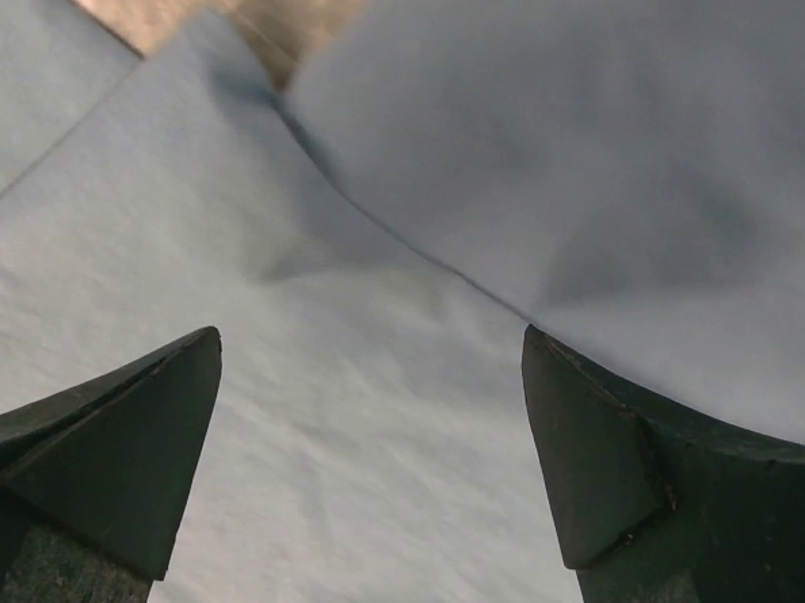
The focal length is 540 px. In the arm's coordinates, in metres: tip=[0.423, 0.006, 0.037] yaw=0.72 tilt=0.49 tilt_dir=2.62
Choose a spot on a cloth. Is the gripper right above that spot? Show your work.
Cloth: pixel (390, 264)
Spot straight below the gripper: (383, 304)
Error right in the image ~ 0.002 m
Error up in the image ~ 0.014 m
Image right, in the arm's axes = (cos(yaw), sin(yaw)) = (cos(0.72), sin(0.72)) = (0.752, 0.659)
Image up, in the arm's axes = (-sin(yaw), cos(yaw)) = (-0.659, 0.752)
Move = error right * image right + error up * image up = 0.002 * (0.752, 0.659) + 0.014 * (-0.659, 0.752) = (-0.008, 0.012) m
New position = tip + move = (0.423, 0.006) + (-0.008, 0.012) = (0.415, 0.018) m
Distance to move = sqrt((-0.008)**2 + 0.012**2) = 0.014 m
Lined up (within 0.02 m)? 0.014 < 0.02, so yes
